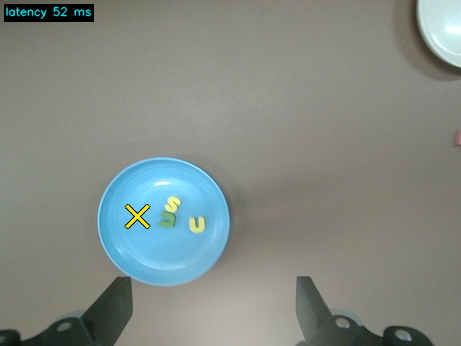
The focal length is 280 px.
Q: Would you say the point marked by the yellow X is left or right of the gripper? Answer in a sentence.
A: From the hand's current position, the point marked by the yellow X is to the left.
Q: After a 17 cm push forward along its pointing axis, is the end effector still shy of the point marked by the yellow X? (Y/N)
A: Y
